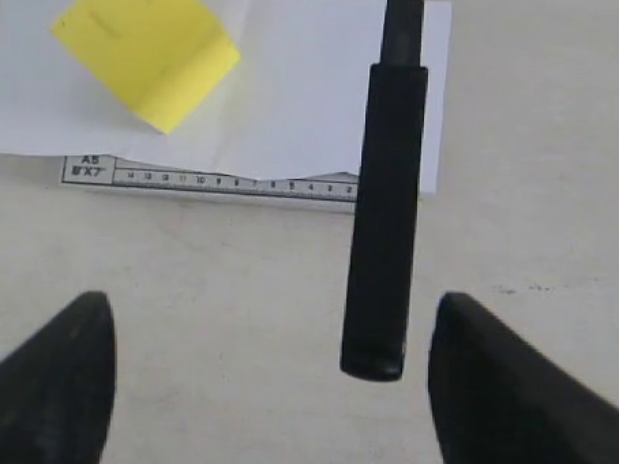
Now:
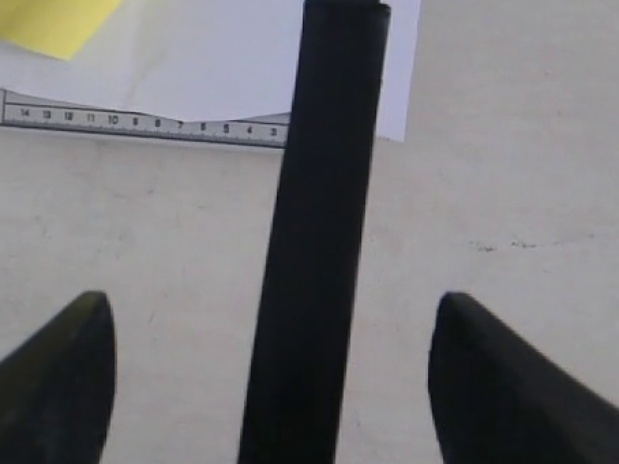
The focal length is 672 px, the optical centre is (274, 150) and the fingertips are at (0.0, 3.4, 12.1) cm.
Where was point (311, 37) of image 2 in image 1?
[375, 88]
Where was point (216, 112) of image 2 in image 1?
[284, 173]
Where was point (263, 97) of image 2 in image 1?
[323, 156]
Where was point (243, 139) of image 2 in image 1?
[306, 194]
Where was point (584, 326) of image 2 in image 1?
[597, 357]
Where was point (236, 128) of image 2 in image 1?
[300, 186]
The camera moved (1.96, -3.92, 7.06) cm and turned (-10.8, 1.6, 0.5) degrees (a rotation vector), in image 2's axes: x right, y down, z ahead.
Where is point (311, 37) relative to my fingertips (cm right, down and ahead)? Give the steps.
In image 1: (375, 88)
Lens distortion: small
Corrected for the turn = (375, 88) rotated by (10.8, -1.6, -0.5) degrees = (358, -44)
Disparity in y = -44 - 37 = -81 px
Pixels from centre = -44 - 150 = -194 px
Depth = (focal length × move down - pixels from centre × move ahead) / disparity = (672 × (-3.92) - (-194) × 7.06) / (-81) = (-2634.24 - (-1369.64)) / (-81) = -1264.6 / (-81) = 15.6 cm
Right of the camera = (x - centre x) × depth / focal length = (311 - 274) × 15.6 / 672 = 0.9 cm
Down from the camera = (y - centre y) × depth / focal length = (37 - 150) × 15.6 / 672 = -2.6 cm
Offset = (right, down, depth) - fingertips = (0.9, -2.6, 15.6) - (0.0, 3.4, 12.1) = (0.9, -6.0, 3.5) cm
Would closing now pinch that exact spot? no
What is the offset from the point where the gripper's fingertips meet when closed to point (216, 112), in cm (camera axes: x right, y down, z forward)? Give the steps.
In image 1: (284, 173)
Lens distortion: small
Corrected for the turn = (284, 173) rotated by (10.8, -1.6, -0.5) degrees = (265, 45)
Disparity in y = 45 - 112 = -67 px
Pixels from centre = 45 - 150 = -105 px
Depth = (focal length × move down - pixels from centre × move ahead) / disparity = (672 × (-3.92) - (-105) × 7.06) / (-67) = (-2634.24 - (-741.3)) / (-67) = -1892.94 / (-67) = 28.3 cm
Right of the camera = (x - centre x) × depth / focal length = (216 - 274) × 28.3 / 672 = -2.4 cm
Down from the camera = (y - centre y) × depth / focal length = (112 - 150) × 28.3 / 672 = -1.6 cm
Offset = (right, down, depth) - fingertips = (-2.4, -1.6, 28.3) - (0.0, 3.4, 12.1) = (-2.4, -5.0, 16.2) cm
Would closing now pinch that exact spot? no
